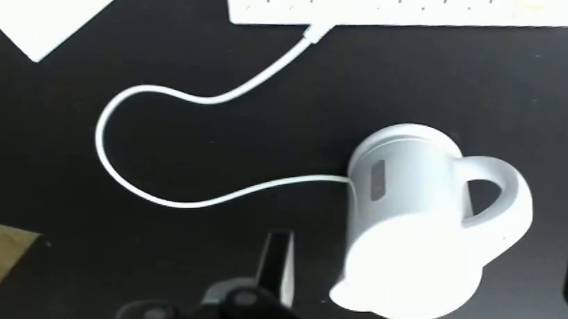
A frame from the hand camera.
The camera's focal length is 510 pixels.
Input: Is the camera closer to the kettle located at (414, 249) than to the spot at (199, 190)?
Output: Yes
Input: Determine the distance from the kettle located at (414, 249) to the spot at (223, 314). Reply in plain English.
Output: It's about 33.7 cm.
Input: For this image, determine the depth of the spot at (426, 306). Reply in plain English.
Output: About 45.2 cm from the camera.
